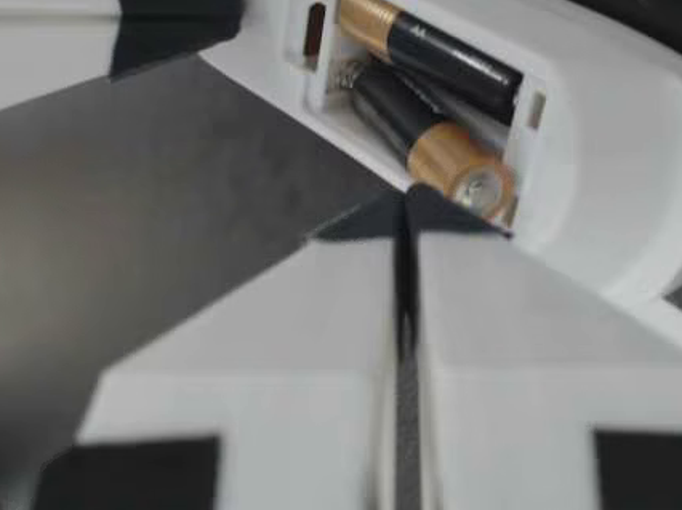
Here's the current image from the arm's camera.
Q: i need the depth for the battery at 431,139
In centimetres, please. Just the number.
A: 19.2
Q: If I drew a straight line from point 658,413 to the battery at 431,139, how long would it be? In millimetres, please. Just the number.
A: 132
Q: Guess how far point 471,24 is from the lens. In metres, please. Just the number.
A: 0.181
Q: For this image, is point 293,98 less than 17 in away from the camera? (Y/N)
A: Y
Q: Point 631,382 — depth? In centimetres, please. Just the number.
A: 6.6
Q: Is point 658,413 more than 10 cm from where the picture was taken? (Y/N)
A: N
